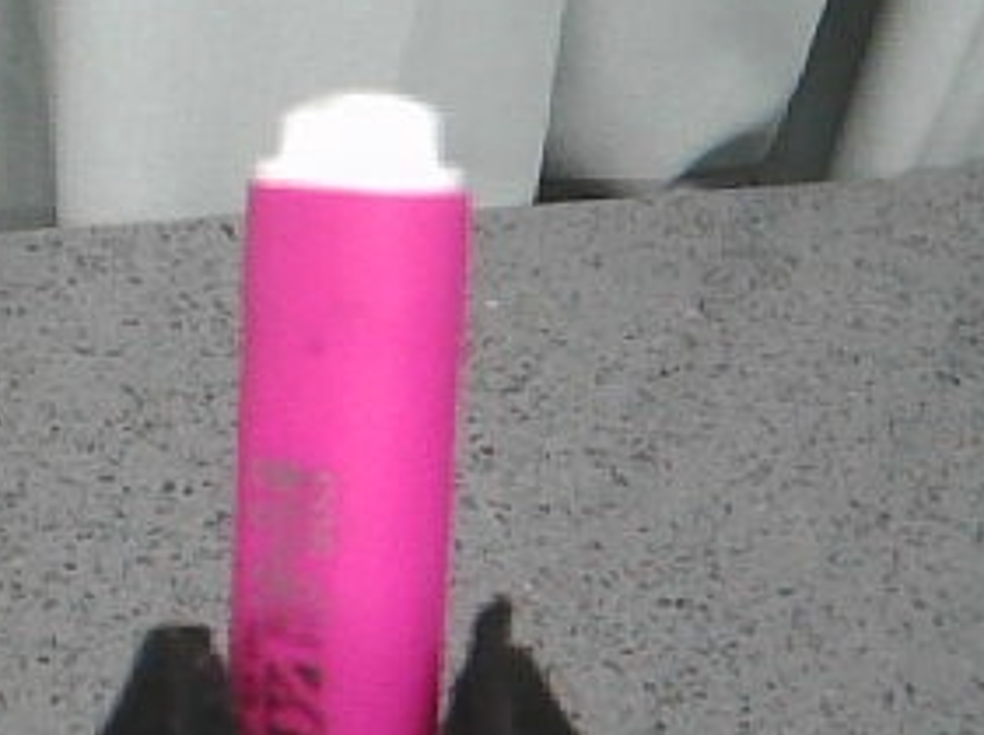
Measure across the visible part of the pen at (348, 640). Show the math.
Actual size ≈ 1.2 cm
Endpoints: (232, 635), (442, 645)
Apparent size = √((442 - 232)² + (645 - 635)²) = 210 px
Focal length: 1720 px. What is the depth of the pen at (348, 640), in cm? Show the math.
Distance = focal length × actual size / apparent size = 1720 × 1.2 / 210 = 9.8 cm
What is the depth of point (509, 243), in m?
0.427
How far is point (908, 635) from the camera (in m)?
0.353
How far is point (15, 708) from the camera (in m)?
0.297
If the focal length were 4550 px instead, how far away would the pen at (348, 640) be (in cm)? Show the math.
Distance = focal length × actual size / apparent size = 4550 × 1.2 / 210 = 26.0 cm
